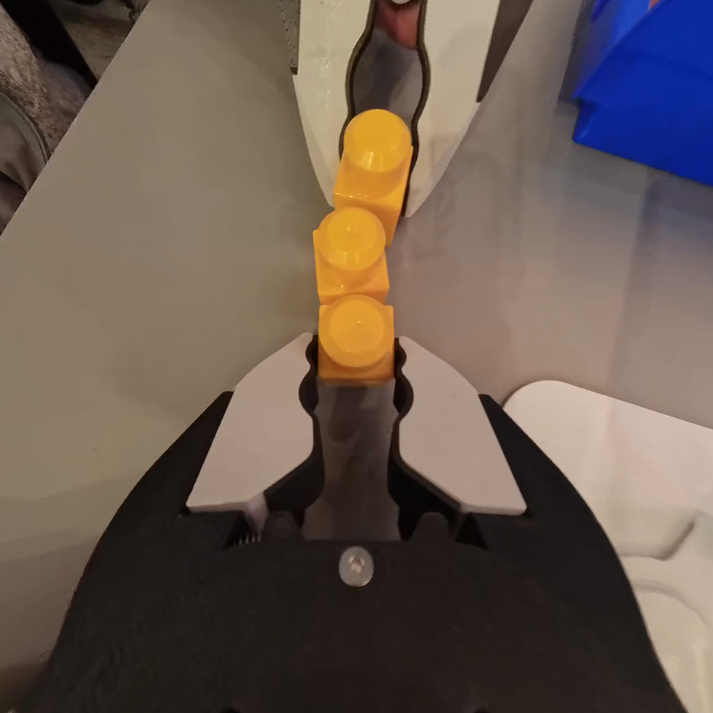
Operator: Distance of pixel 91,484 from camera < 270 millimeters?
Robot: yes
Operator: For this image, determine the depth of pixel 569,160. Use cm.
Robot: 19.2
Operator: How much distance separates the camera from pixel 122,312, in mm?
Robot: 163
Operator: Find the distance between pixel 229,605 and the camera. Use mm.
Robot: 46
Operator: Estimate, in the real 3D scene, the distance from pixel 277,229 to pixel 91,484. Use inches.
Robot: 6.4
